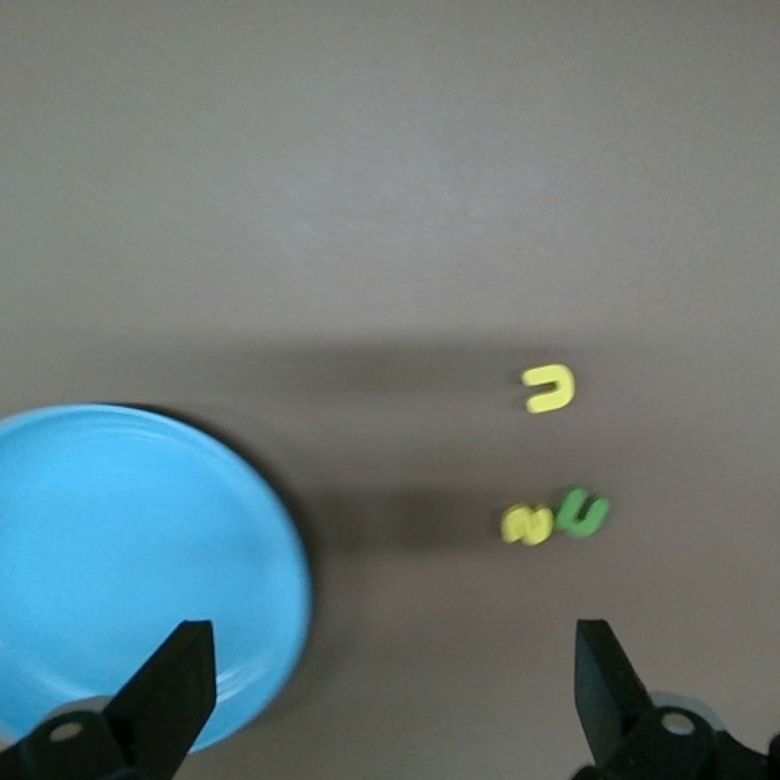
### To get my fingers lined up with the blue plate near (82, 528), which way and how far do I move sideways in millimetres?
179 mm left

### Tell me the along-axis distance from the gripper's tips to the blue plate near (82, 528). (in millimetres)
168 mm

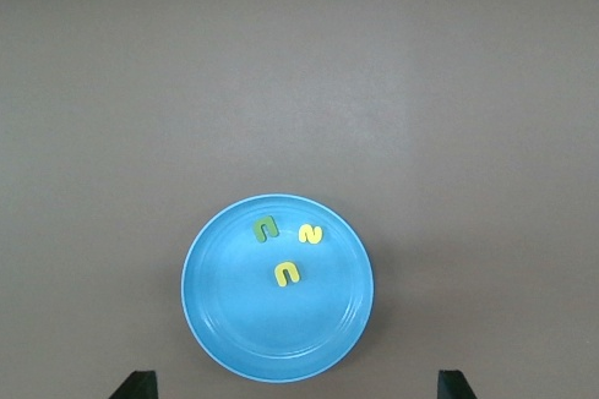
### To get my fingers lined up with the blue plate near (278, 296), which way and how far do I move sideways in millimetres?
45 mm left

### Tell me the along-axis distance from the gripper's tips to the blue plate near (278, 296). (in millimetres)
342 mm

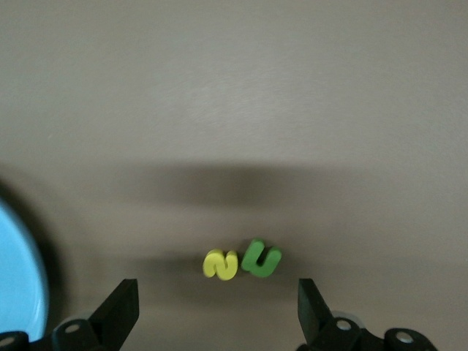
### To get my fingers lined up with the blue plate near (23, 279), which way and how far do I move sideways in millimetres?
147 mm left

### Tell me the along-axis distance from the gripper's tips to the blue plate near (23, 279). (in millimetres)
43 mm

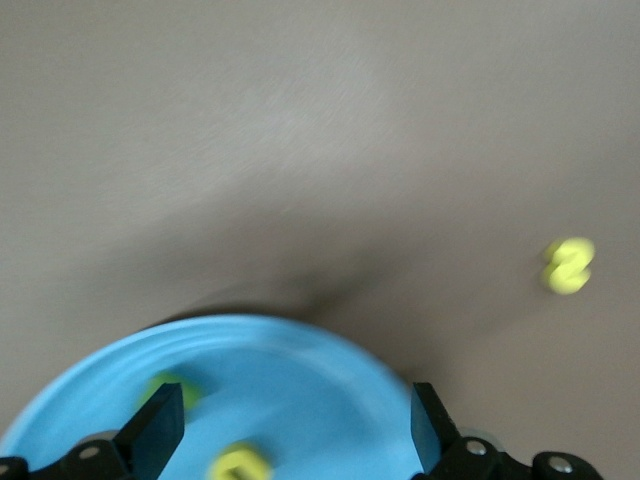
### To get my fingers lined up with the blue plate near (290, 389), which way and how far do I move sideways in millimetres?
6 mm left

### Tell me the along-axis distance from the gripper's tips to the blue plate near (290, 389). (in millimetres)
23 mm

